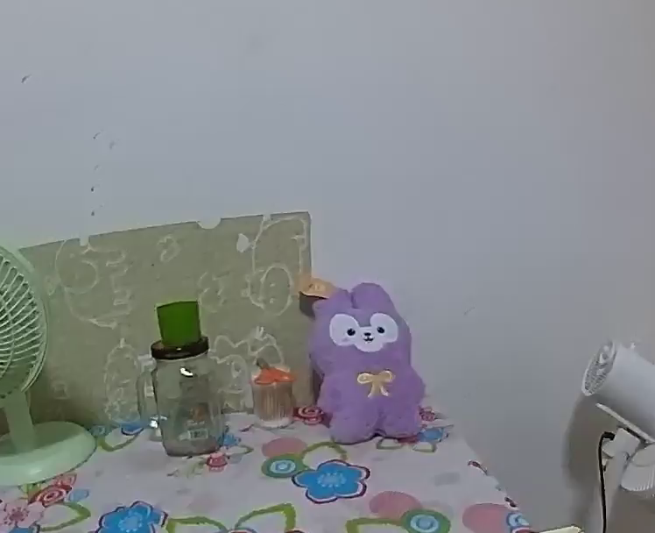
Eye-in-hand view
Camera distance of point <114, 205>?
Options: 719 millimeters | 338 millimeters | 493 millimeters | 232 millimeters

719 millimeters

Is the separation between point <155, 273> and the camera under 2000 millimeters?
Options: Yes | No

Yes

Please report the distance between the lens and point <541, 180>.
Options: 7637 millimeters | 808 millimeters | 1708 millimeters | 3612 millimeters

808 millimeters

Can you estimate how far point <135, 152> is from point <541, 180>?
Options: 1215 millimeters | 2445 millimeters | 300 millimeters | 603 millimeters

603 millimeters

Quick check: how far is point <115, 113> from point <155, 273>?
Options: 158 millimeters | 243 millimeters | 103 millimeters

243 millimeters

does point <231, 93> exceed 1000 millimeters in distance from the camera
Options: Yes | No

No

Between point <1, 54> and point <231, 93>, how far is it?
Options: 217 millimeters | 356 millimeters

356 millimeters

Find the depth of point <135, 152>.
Options: 717 millimeters | 1297 millimeters

717 millimeters

